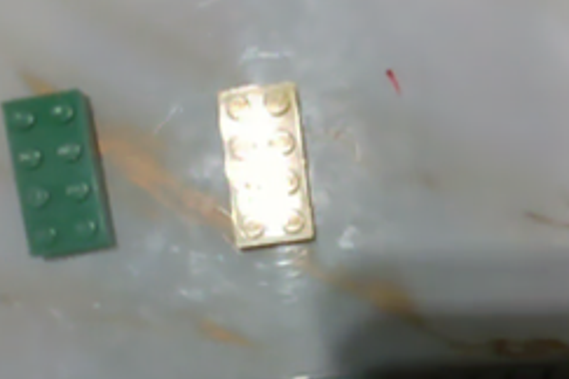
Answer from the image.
Would the green brick near (x=48, y=120) be on the left or right hand side of a person facing the camera head-on?
Right

Taking x to grow rightward, would the offset dx = x_centre - x_object for the green brick near (x=48, y=120) be positive or negative?
Positive

